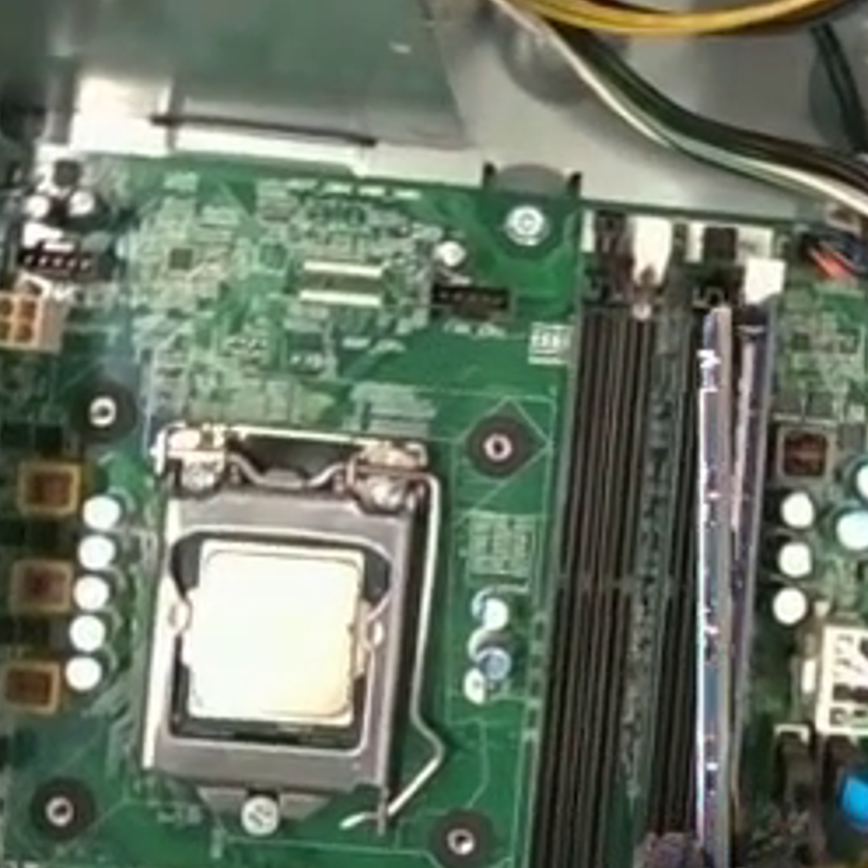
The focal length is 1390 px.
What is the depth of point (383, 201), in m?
0.27
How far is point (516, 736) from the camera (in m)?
0.27
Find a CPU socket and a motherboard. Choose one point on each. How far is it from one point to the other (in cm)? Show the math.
CPU socket: pixel (302, 537), depth ≈ 26.0 cm
Motherboard: pixel (155, 649), depth ≈ 25.6 cm
Gap across the image ≈ 3.3 cm
Depth gap = 26.0 − 25.6 = 0.4 cm
Straight-line distance = √(gap across the image² + depth gap²) = √(3.3² + 0.4²) = 3.3 cm
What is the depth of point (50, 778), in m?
0.26
